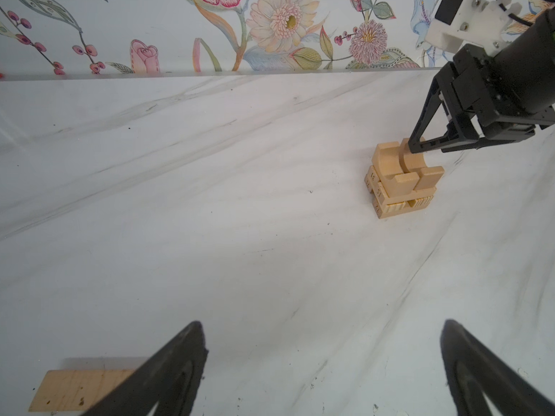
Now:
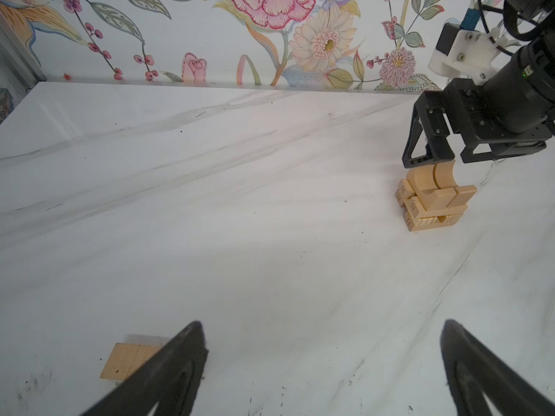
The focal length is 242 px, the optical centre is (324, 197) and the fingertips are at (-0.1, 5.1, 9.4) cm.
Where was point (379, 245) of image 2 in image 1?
[345, 236]
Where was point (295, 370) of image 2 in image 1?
[252, 379]
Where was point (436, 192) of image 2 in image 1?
[397, 177]
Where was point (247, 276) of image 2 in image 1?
[202, 282]
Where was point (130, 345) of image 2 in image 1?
[64, 372]
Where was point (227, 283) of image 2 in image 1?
[179, 291]
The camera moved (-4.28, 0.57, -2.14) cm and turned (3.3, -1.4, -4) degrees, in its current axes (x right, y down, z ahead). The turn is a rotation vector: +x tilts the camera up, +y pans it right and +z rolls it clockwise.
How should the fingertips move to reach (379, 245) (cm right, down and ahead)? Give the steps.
Match in image 1: (345, 236)
Lens distortion: small
Without the rotation = (345, 236) rotated by (-3.3, 1.4, 4) degrees = (348, 252)
Parallax in x = 348 - 379 = -31 px
Pixels from centre = 348 - 324 = 24 px
Depth = (focal length * move right - pixels from centre * move ahead) / parallax = (242 * (-4.28) - 24 * (-2.14)) / (-31) = (-1035.76 - (-51.36)) / (-31) = -984.4 / (-31) = 31.8 cm
Right of the camera: about 7.3 cm
Down from the camera: about 5.9 cm
Offset = (right, down, depth) - fingertips = (7.3, 5.9, 31.8) - (-0.1, 5.1, 9.4) = (7.4, 0.8, 22.4) cm
If I closed now, would that point be between the fingertips? no
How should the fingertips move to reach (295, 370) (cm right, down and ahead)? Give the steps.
Match in image 1: (252, 379)
Lens distortion: small
Without the rotation = (252, 379) rotated by (-3.3, 1.4, 4) degrees = (242, 395)
Parallax in x = 242 - 295 = -53 px
Pixels from centre = 242 - 324 = -82 px
Depth = (focal length * move right - pixels from centre * move ahead) / parallax = (242 * (-4.28) - (-82) * (-2.14)) / (-53) = (-1035.76 - 175.48) / (-53) = -1211.24 / (-53) = 22.9 cm
Right of the camera: about -2.7 cm
Down from the camera: about 15.4 cm
Offset = (right, down, depth) - fingertips = (-2.7, 15.4, 22.9) - (-0.1, 5.1, 9.4) = (-2.6, 10.3, 13.5) cm
If I closed now, would that point be between the fingertips? no
